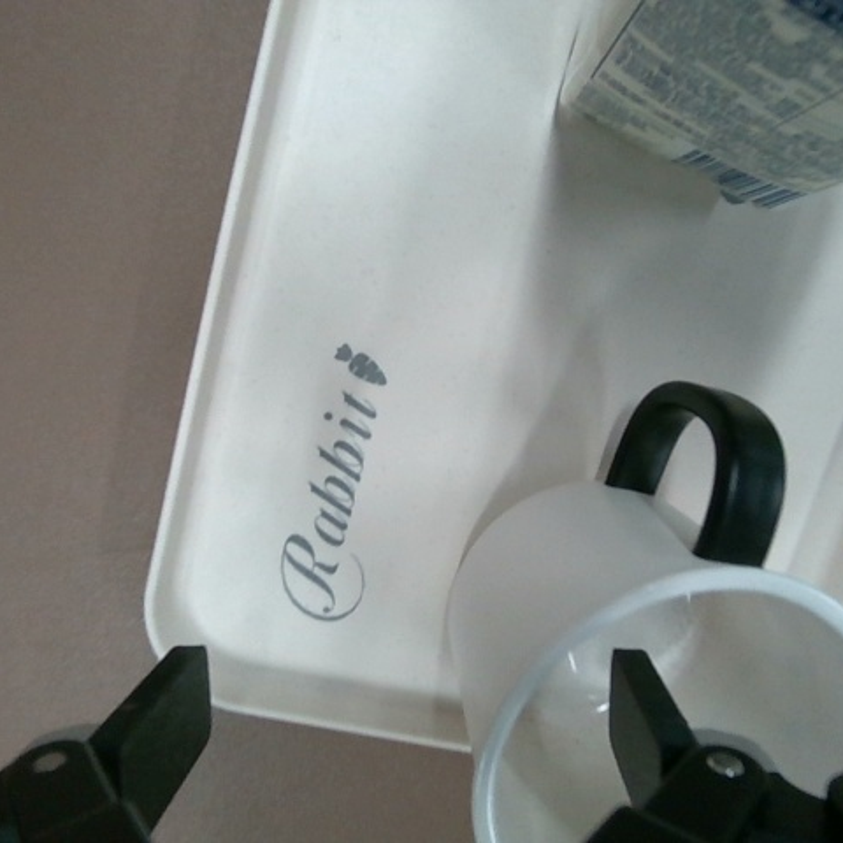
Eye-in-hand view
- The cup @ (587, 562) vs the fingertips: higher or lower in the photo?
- Higher
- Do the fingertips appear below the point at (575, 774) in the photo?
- No
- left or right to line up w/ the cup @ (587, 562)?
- Right
